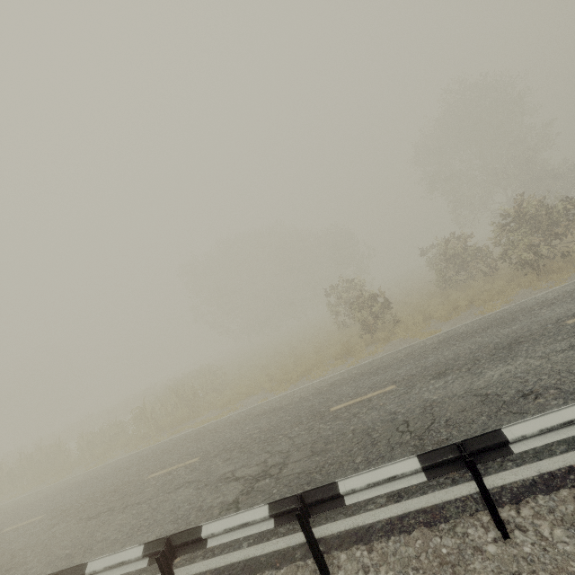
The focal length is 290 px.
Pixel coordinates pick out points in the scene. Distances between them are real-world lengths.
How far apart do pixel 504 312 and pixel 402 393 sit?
216 inches

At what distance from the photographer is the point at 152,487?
25.1 feet

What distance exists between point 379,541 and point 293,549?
3.91 feet

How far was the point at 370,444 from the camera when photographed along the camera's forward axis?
5324 mm

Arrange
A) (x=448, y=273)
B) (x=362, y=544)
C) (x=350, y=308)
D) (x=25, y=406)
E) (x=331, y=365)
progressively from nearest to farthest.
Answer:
(x=362, y=544) < (x=331, y=365) < (x=350, y=308) < (x=448, y=273) < (x=25, y=406)

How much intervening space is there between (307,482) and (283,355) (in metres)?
16.5

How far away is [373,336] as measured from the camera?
14.2 m

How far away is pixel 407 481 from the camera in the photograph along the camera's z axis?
3475mm

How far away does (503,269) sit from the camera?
16.1m

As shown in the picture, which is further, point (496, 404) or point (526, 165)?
point (526, 165)

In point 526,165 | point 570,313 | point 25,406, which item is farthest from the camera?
point 25,406

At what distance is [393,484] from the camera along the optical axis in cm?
351

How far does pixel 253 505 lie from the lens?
5.09 metres

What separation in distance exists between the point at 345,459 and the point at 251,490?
1.96m

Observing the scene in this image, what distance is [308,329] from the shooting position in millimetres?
32531

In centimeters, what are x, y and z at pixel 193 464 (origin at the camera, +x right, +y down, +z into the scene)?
(-259, 489, 793)

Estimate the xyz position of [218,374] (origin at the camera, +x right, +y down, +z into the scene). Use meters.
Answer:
(-5.24, 6.61, 21.91)

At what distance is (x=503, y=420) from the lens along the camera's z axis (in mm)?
4441

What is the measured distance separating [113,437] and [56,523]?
33.2ft

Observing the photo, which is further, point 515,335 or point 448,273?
point 448,273

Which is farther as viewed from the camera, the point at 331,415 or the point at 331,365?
the point at 331,365
